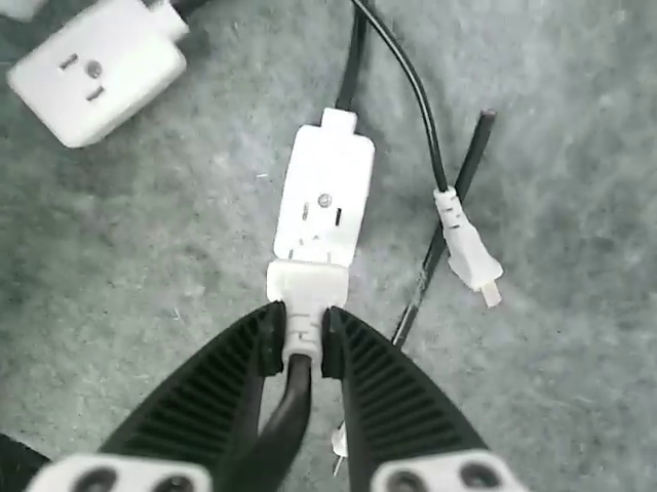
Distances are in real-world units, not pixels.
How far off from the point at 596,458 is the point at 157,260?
0.744 ft

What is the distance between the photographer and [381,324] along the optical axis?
0.203m

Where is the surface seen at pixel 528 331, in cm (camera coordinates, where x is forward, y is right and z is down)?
(20.5, 8.4, 3.8)

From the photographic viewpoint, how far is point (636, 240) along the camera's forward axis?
0.195 m

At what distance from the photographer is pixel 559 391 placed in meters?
0.215

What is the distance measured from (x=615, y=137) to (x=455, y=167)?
2.51 inches

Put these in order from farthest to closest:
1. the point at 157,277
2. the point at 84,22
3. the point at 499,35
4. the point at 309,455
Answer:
the point at 309,455 > the point at 157,277 > the point at 499,35 > the point at 84,22

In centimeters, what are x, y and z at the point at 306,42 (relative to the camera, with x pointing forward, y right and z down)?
(16.9, -1.2, -7.4)

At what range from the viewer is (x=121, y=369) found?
0.676 ft

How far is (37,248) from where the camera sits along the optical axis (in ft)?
0.619

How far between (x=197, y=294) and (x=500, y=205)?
131 millimetres

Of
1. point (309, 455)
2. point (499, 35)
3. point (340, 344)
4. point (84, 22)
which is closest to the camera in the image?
point (340, 344)

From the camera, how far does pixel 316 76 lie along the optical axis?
173mm

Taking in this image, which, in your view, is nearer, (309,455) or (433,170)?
(433,170)

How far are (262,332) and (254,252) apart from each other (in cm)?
8.0

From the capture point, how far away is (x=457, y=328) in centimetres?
20.4

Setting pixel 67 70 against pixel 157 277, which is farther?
pixel 157 277

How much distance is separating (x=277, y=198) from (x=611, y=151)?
134mm

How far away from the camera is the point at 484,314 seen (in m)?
0.202

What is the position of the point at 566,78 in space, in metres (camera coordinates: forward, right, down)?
(0.176, 0.086, -0.064)

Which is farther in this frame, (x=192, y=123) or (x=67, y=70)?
(x=192, y=123)

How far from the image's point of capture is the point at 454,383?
0.697 feet

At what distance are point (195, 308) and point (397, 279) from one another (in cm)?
8.7
